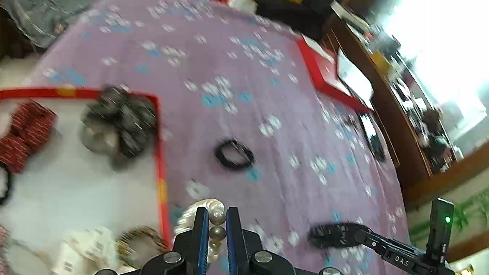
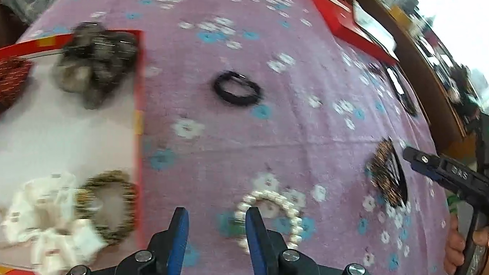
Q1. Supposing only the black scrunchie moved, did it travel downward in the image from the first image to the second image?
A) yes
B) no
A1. B

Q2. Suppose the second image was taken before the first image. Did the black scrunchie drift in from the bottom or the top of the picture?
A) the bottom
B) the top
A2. B

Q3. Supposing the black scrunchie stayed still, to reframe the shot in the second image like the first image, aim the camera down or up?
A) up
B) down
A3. A

